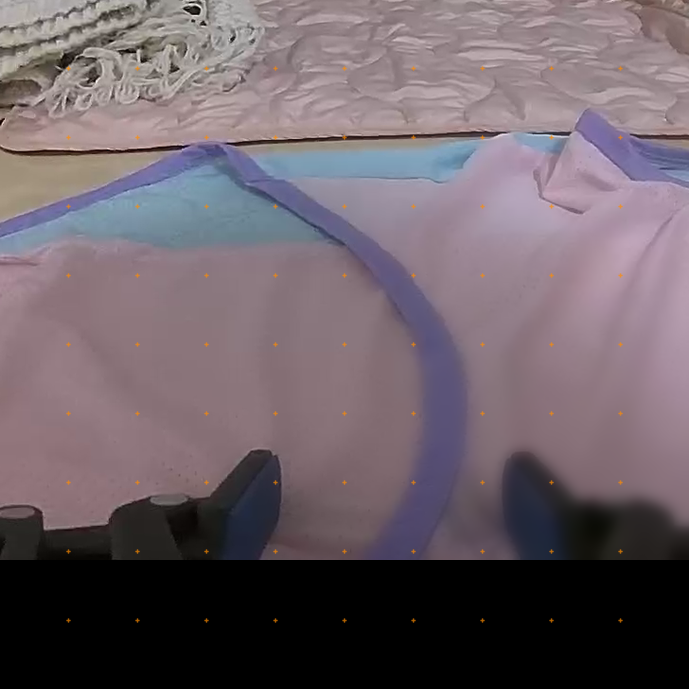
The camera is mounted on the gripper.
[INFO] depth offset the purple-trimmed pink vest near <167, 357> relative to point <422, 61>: -21.9 cm
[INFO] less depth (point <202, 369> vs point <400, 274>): Point <202, 369>
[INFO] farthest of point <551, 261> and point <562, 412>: Point <551, 261>
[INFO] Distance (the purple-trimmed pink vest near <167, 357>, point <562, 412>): 12.1 cm
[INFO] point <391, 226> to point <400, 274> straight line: 3.8 cm
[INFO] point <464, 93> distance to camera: 39.0 cm
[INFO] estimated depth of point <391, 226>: 27.9 cm
